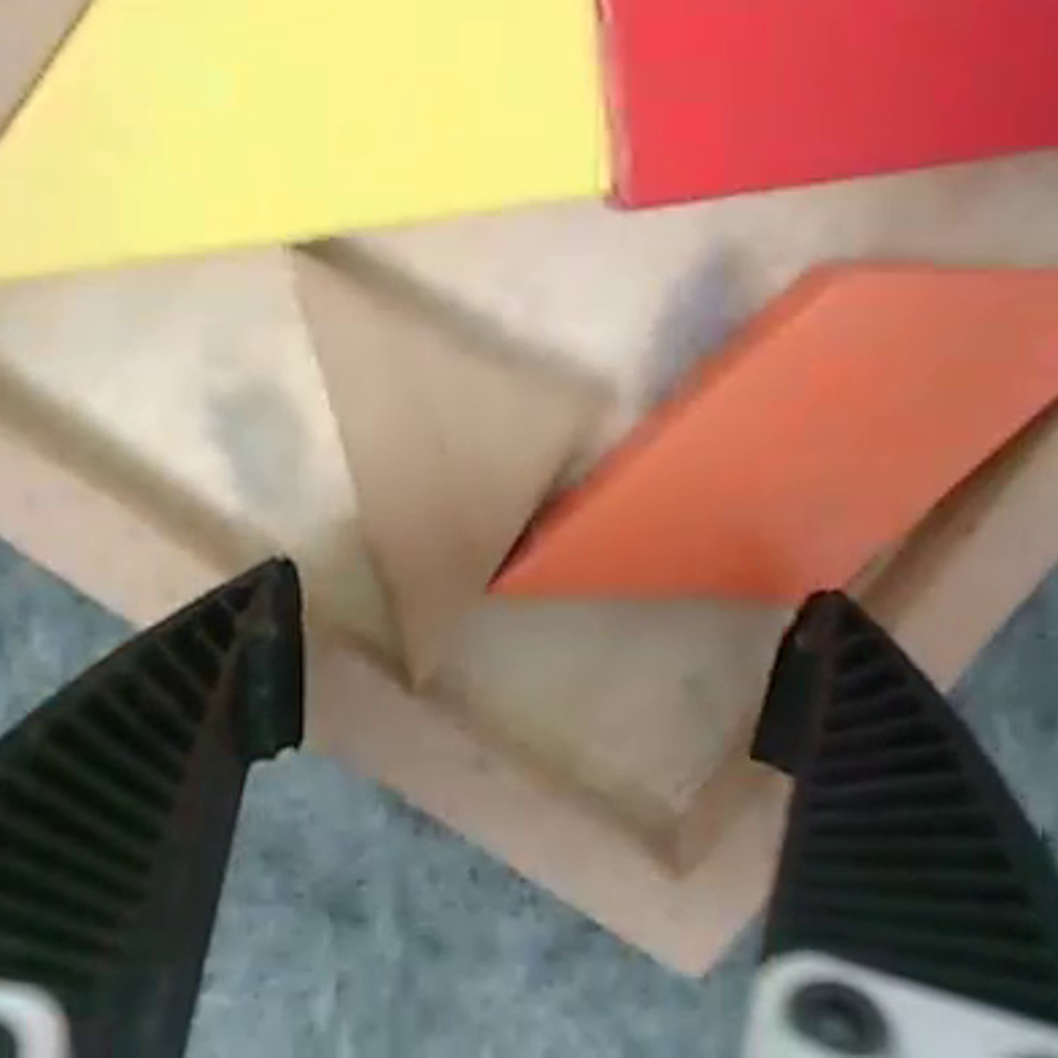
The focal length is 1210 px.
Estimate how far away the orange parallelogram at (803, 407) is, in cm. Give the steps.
Physical size ~ 3.0 cm
Opposite edges: (737, 333), (914, 530)
Size in pixels = sqrt((914 - 737)**2 + (530 - 333)**2) = 265 px
Distance = focal length * physical size / size in pixels = 1210 * 3.0 / 265 = 13.7 cm
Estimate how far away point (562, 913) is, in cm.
14.5
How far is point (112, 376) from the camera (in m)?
0.13
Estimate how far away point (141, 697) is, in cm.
10.4
